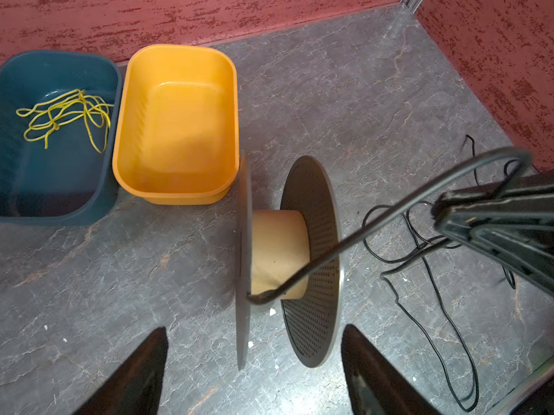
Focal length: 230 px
Does the direction the gripper faces take it within 0.02 m of the cardboard core at 281,244?
Answer: No.
Which way must you shift to be aligned with the dark blue plastic tub at 22,183: left or right?
Answer: That's left.
would 0.4 m of forward travel leave the gripper short of the dark blue plastic tub at 22,183
Answer: No.
How far ahead of the fingertips, along the gripper's axis, is the cardboard core at 281,244? Round it.
Answer: Around 0.11 m to go.
